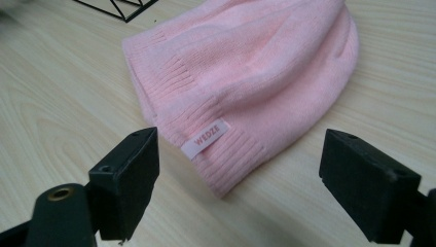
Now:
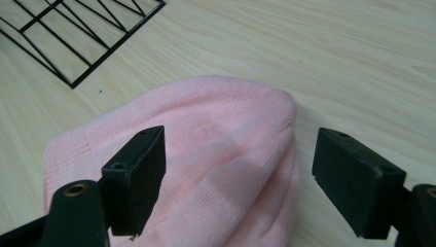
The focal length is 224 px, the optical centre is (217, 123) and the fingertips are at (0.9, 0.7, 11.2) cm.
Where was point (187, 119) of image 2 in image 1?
[256, 6]
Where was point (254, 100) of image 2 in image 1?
out of view
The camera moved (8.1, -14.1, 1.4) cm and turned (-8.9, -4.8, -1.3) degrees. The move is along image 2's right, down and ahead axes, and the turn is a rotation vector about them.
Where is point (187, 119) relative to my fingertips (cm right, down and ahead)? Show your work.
Same point in image 1: (256, 6)
Lens distortion: small
With the camera's turn undone = (256, 6) rotated by (8.9, 4.8, 1.3) degrees = (284, -44)
Parallax in y = -44 - 119 = -163 px
Pixels from centre = -44 - 123 = -167 px
Depth = (focal length * move down - pixels from centre * move ahead) / parallax = (224 * (-14.1) - (-167) * 1.4) / (-163) = (-3158.4 - (-233.8)) / (-163) = -2924.6 / (-163) = 17.9 cm
Right of the camera = (x - centre x) * depth / focal length = (187 - 217) * 17.9 / 224 = -2.4 cm
Down from the camera = (y - centre y) * depth / focal length = (119 - 123) * 17.9 / 224 = -0.3 cm
From the fingertips = (right, down, depth) - fingertips = (-2.4, -0.3, 17.9) - (0.9, 0.7, 11.2) = (-3.3, -1.0, 6.7) cm
If I closed now, would that point be between the fingertips? no
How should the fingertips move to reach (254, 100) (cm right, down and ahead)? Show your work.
Same point in image 1: out of view, so can't triangulate
Depth by eye ~ 16.0 cm
Right of the camera = (x - centre x) * depth / focal length = (254 - 217) * 16.0 / 224 = 2.6 cm
Down from the camera = (y - centre y) * depth / focal length = (100 - 123) * 16.0 / 224 = -1.6 cm
From the fingertips = (right, down, depth) - fingertips = (2.6, -1.6, 16.0) - (0.9, 0.7, 11.2) = (1.7, -2.3, 4.8) cm
If I closed now, would that point be between the fingertips? no
